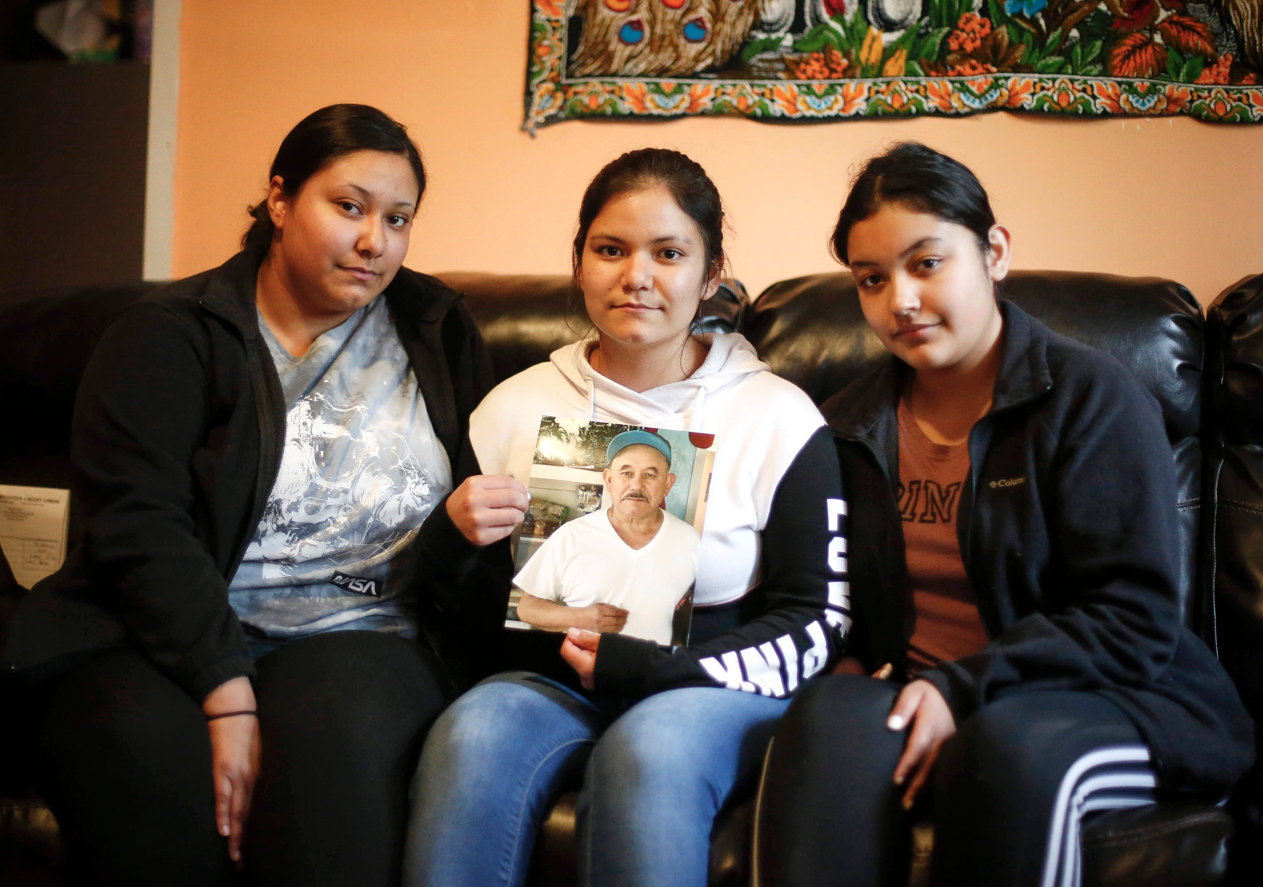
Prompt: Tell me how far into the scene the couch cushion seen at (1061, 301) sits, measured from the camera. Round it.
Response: 178 centimeters

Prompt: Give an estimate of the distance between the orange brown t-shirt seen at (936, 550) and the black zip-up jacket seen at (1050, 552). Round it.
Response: 15 centimeters

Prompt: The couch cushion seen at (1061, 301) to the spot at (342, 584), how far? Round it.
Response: 114 centimeters

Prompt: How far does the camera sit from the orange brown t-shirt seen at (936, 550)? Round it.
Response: 149 centimeters

